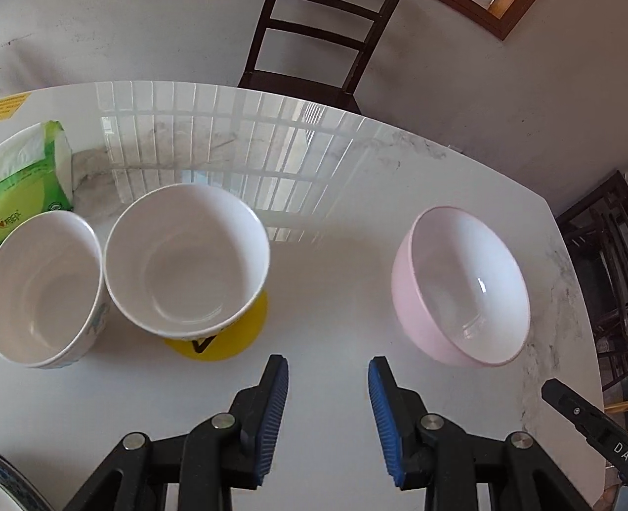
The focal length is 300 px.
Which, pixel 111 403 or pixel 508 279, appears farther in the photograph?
pixel 508 279

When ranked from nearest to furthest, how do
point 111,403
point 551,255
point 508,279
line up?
point 111,403 → point 508,279 → point 551,255

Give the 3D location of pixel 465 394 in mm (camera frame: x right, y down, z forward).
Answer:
(148, 134, 247)

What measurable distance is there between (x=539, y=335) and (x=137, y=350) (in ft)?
1.573

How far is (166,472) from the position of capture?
5.7 cm

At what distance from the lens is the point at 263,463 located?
65 mm

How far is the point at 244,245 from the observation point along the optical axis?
242mm

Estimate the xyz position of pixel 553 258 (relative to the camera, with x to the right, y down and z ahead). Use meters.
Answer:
(0.478, -0.005, 0.471)

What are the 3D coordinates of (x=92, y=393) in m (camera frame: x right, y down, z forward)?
(-0.168, 0.097, 0.166)

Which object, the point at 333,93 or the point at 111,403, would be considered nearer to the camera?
the point at 111,403

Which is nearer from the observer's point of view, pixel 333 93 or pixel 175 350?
pixel 175 350

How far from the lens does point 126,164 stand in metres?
0.288

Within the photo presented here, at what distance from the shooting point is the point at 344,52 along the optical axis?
0.768m

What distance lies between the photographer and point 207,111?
36.3 centimetres

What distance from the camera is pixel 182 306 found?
22.7 centimetres

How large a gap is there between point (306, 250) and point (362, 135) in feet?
0.781

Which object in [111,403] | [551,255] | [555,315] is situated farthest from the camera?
[551,255]

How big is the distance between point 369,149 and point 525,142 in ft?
3.855

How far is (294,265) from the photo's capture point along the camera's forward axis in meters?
0.294

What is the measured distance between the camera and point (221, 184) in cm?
31.8

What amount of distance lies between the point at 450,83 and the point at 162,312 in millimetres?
1096

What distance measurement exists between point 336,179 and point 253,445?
340 mm

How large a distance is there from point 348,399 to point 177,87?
0.453 metres
